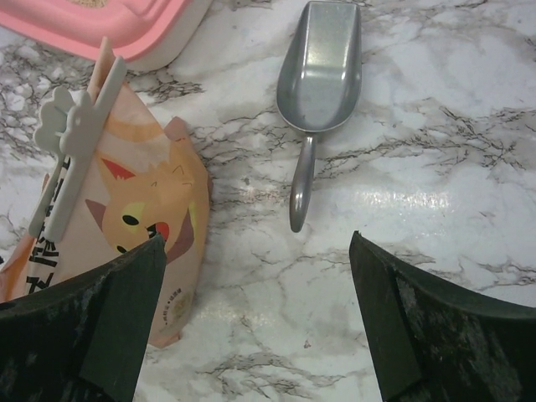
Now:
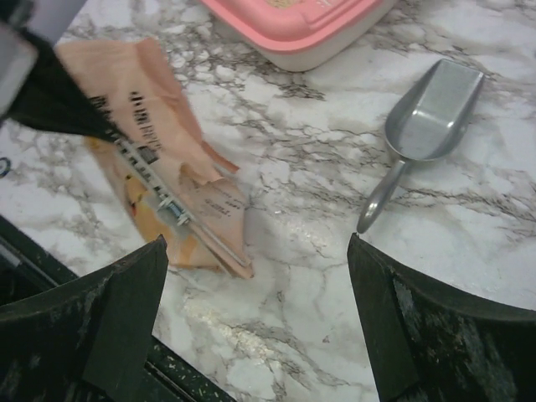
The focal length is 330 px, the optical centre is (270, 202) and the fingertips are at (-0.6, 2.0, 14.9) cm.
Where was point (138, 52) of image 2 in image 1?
out of view
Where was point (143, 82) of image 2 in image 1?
out of view
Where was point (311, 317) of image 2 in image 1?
[284, 329]
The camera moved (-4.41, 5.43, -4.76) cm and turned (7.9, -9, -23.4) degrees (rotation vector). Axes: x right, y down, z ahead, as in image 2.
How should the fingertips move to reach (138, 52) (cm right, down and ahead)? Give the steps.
Match in image 1: out of view, so can't triangulate
Estimated depth ≈ 31.0 cm
Right of the camera ≈ -12.5 cm
Down from the camera ≈ -14.3 cm
From the fingertips = (right, down, depth) − fingertips = (-12.5, -14.3, 31.0) − (-0.6, 2.0, 14.9) = (-11.9, -16.3, 16.1) cm
Would closing now pinch that exact spot? no
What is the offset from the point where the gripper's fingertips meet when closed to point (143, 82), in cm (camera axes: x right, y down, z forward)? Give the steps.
Match in image 1: out of view, so can't triangulate
Estimated depth ≈ 30.9 cm
Right of the camera ≈ -12.0 cm
Down from the camera ≈ -11.4 cm
From the fingertips = (right, down, depth) − fingertips = (-12.0, -11.4, 30.9) − (-0.6, 2.0, 14.9) = (-11.4, -13.4, 16.0) cm
Would closing now pinch that exact spot? no
